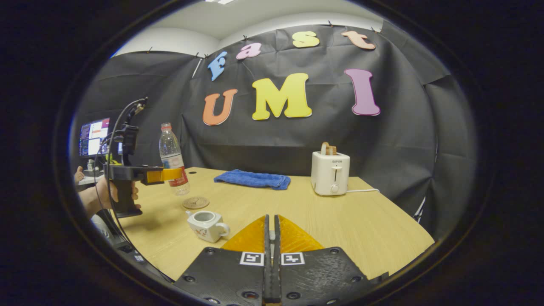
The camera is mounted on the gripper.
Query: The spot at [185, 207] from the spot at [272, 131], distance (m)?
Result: 0.595 m
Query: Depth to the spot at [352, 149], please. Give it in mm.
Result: 582 mm
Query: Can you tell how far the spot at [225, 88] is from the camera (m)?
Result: 0.865 m
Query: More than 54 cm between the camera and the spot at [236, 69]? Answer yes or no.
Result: Yes
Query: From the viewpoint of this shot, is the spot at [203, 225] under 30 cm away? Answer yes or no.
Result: Yes
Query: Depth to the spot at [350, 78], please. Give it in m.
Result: 0.490 m
